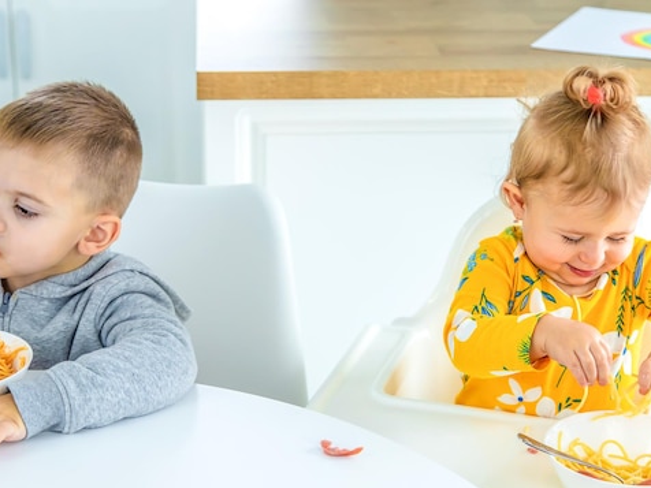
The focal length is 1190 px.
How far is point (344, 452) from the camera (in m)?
1.089
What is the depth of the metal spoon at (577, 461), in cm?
123.3
